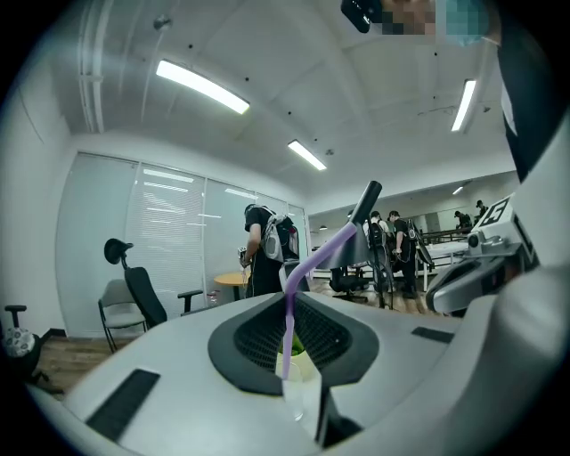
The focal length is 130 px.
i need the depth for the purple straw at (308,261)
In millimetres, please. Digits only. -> 102
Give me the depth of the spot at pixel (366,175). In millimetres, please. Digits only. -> 3336
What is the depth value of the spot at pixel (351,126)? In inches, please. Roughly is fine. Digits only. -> 100
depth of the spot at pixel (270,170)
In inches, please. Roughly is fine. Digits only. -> 134
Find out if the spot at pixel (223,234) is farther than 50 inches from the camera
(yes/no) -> Yes.
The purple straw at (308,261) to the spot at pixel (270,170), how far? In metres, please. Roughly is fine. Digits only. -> 3.67
